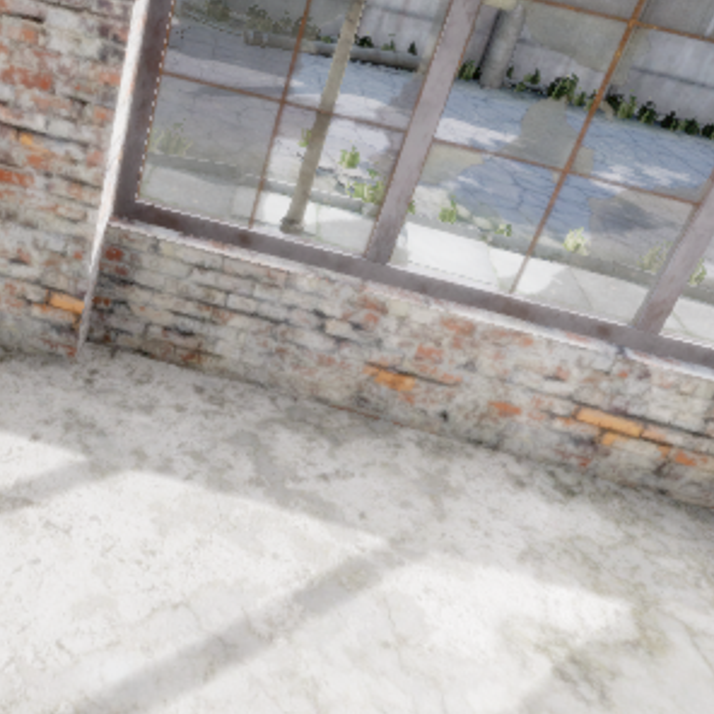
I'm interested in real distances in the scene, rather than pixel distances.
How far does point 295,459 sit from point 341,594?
0.69m

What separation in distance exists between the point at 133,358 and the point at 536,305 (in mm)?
1985

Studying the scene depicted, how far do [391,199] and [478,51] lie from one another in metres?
15.2

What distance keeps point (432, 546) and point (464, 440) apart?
2.54ft

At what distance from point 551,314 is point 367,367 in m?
0.90

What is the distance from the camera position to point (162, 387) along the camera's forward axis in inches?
150

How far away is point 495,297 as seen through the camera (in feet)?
12.8

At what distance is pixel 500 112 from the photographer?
15.1 metres

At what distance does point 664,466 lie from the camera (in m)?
4.35

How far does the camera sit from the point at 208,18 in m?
15.6

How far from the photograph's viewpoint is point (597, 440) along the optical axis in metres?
4.25

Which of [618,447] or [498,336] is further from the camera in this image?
[618,447]

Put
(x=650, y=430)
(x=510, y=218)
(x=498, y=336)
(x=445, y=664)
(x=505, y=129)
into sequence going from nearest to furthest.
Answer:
(x=445, y=664) → (x=498, y=336) → (x=650, y=430) → (x=510, y=218) → (x=505, y=129)

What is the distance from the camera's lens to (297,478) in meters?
3.64

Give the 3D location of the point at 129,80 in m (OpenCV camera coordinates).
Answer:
(-0.97, -1.18, 3.07)

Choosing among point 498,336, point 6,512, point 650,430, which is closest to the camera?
point 6,512

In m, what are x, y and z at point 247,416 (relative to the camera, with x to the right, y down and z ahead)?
(-0.55, 0.27, 3.85)

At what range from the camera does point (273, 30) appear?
1589cm

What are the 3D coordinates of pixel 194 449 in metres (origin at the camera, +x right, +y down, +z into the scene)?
(-0.75, 0.40, 3.55)

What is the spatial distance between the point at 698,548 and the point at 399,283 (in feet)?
5.92

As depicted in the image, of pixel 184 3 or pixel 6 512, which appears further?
pixel 184 3

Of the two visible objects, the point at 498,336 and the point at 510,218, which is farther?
the point at 510,218

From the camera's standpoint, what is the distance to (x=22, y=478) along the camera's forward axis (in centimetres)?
308
